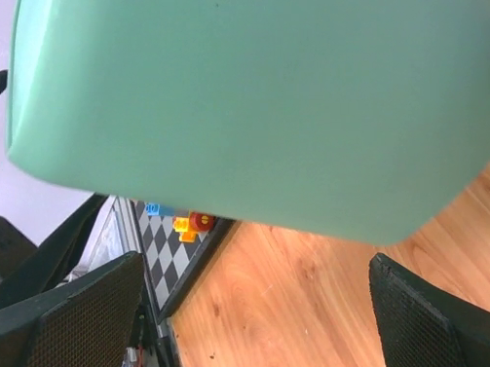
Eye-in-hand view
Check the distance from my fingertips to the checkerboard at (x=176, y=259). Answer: 0.45 m
